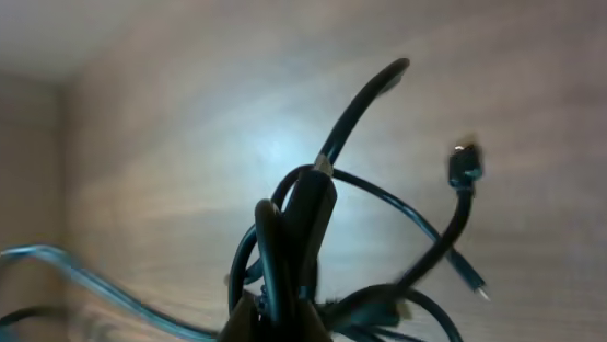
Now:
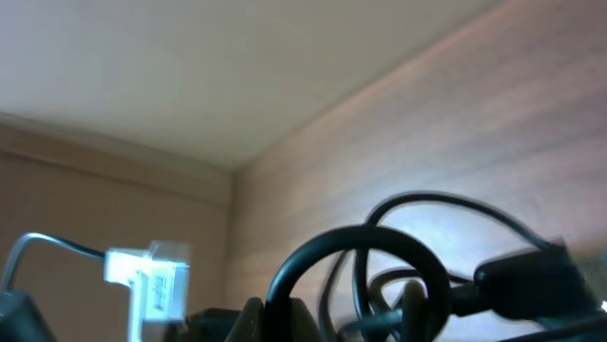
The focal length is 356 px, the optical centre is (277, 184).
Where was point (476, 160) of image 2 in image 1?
[295, 65]
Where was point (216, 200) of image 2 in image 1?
[37, 123]
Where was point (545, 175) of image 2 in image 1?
[350, 79]
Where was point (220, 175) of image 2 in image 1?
[39, 93]
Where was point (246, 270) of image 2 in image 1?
[85, 200]
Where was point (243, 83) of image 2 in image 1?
out of view
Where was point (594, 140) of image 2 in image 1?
[389, 42]
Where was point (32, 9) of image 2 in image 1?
out of view
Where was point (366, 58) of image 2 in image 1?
out of view
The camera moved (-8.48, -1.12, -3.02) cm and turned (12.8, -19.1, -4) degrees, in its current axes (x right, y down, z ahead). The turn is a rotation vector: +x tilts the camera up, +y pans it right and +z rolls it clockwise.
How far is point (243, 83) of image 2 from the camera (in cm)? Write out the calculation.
In image 1: out of view, so can't triangulate
Depth by eye ≈ 69.1 cm
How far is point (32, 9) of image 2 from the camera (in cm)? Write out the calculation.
In image 1: out of view, so can't triangulate
Depth by eye ≈ 52.9 cm
